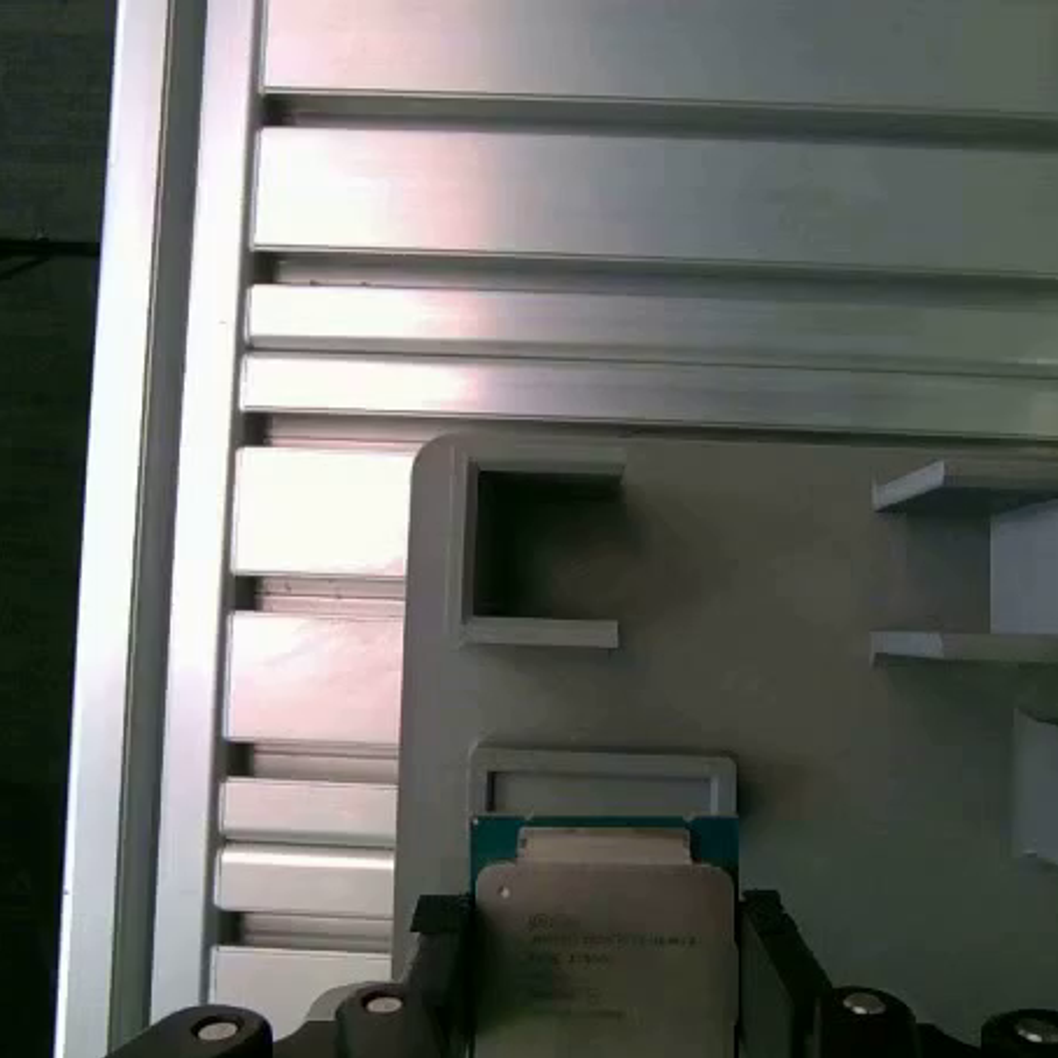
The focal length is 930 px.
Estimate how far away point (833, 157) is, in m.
0.23
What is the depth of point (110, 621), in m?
0.22
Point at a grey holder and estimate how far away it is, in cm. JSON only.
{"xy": [1010, 537], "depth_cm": 20.4}
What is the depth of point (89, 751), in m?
0.22
